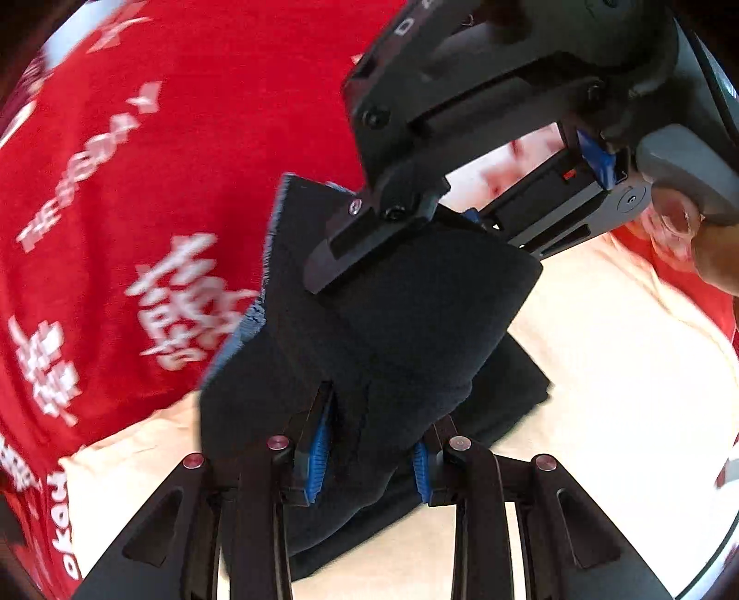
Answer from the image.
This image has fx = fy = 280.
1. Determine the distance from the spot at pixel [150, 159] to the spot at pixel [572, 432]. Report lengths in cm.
47.2 cm
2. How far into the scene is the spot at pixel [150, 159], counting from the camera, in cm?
19.0 cm
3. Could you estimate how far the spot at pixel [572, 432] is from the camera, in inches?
7.2 in
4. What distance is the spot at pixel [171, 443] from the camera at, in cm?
28.4 cm
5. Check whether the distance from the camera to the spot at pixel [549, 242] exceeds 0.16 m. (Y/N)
N
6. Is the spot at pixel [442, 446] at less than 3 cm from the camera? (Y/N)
N
